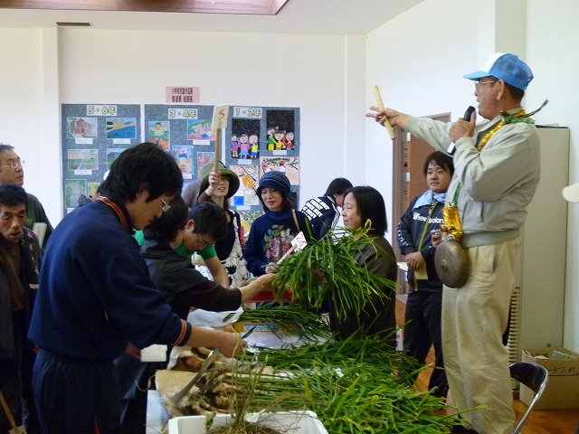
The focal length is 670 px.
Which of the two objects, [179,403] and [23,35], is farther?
[23,35]

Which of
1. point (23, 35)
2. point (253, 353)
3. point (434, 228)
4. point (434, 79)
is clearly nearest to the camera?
point (253, 353)

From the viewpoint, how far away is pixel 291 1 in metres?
6.28

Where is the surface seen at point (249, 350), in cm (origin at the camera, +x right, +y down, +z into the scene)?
(-14, 47, 235)

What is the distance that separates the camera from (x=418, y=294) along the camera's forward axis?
12.8ft

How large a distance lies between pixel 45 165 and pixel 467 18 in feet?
15.8

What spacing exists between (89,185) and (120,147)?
57 centimetres

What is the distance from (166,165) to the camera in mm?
1865

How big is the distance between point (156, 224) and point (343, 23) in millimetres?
5431

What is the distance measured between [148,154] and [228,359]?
2.56ft

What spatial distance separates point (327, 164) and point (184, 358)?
19.6 feet

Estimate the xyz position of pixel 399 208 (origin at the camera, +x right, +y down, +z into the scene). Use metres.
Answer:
(1.15, -0.09, 7.04)

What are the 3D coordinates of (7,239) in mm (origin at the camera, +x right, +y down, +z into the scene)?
(-1268, 100, 3021)

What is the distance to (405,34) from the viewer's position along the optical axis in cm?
669

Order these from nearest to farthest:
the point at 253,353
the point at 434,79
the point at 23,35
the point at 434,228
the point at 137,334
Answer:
the point at 137,334 → the point at 253,353 → the point at 434,228 → the point at 434,79 → the point at 23,35

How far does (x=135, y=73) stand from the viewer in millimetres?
7645

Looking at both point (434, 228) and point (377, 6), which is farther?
point (377, 6)

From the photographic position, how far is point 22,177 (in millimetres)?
3943

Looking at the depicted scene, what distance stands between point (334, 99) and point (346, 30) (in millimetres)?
806

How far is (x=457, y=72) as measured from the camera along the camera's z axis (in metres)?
5.66

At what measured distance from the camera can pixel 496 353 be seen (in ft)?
8.73

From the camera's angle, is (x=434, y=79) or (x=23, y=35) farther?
(x=23, y=35)

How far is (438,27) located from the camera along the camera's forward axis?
19.6 ft
